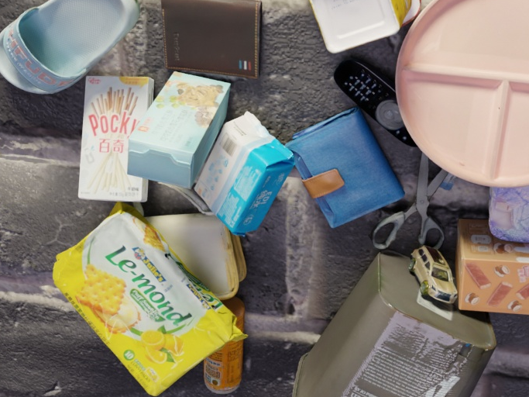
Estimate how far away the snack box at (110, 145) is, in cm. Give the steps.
Opposite edges: (119, 76), (112, 201)
Real size parallel to the image plane ≈ 15.7 cm
Size in pixels = √((119 − 112)² + (201 − 76)²) = 125 px
Focal length ≈ 710 px
Distance = focal length × real size ÷ size in pixels = 710 × 15.7 ÷ 125 = 89.2 cm
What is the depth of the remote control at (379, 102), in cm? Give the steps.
Opposite edges: (333, 75), (416, 146)
Real size parallel to the image plane ≈ 12.8 cm
Size in pixels = √((416 − 333)² + (146 − 75)²) = 109 px
Distance = focal length × real size ÷ size in pixels = 710 × 12.8 ÷ 109 = 83.4 cm
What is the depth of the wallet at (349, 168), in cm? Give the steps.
Opposite edges: (322, 121), (368, 214)
Real size parallel to the image plane ≈ 12.9 cm
Size in pixels = √((368 − 322)² + (214 − 121)²) = 104 px
Distance = focal length × real size ÷ size in pixels = 710 × 12.9 ÷ 104 = 88.1 cm
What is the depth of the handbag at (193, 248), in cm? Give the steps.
Opposite edges: (153, 216), (234, 296)
Real size parallel to the image plane ≈ 15.6 cm
Size in pixels = √((234 − 153)² + (296 − 216)²) = 114 px
Distance = focal length × real size ÷ size in pixels = 710 × 15.6 ÷ 114 = 97.2 cm
